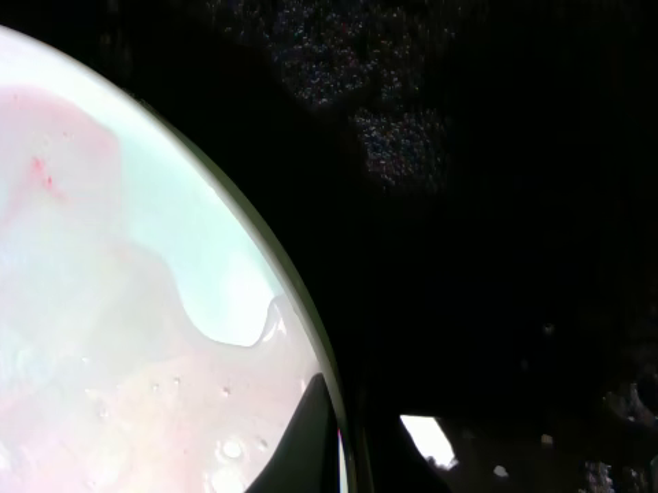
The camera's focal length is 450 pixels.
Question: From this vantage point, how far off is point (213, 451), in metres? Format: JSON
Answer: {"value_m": 0.120}

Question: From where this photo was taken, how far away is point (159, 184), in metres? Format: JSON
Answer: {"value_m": 0.109}

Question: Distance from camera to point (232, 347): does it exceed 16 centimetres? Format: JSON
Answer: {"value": false}

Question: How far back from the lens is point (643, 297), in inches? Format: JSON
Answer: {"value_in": 3.3}

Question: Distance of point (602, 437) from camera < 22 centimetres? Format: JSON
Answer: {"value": true}

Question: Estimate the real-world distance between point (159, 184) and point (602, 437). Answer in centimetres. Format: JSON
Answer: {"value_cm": 11.6}

